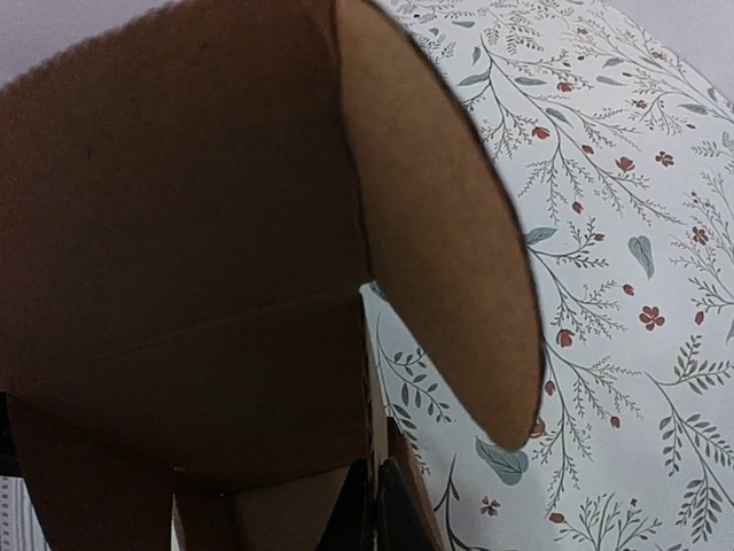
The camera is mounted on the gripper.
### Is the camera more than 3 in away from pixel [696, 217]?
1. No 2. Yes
2.

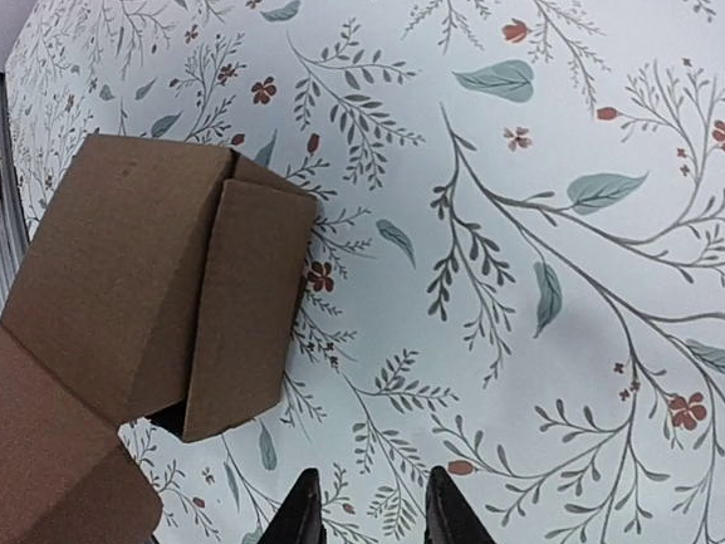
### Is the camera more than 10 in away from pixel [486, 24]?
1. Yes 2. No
2.

